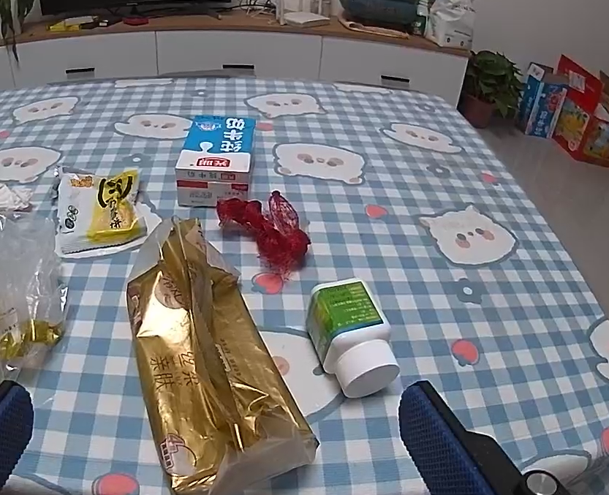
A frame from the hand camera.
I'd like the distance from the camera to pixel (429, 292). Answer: 35.7 cm from the camera.
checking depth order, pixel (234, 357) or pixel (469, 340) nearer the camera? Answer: Pixel (234, 357), by the look of it.
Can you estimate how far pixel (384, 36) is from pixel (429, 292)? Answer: 138.0 cm
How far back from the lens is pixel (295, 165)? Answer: It's about 47.8 cm away.
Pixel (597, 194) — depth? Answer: Around 164.6 cm.
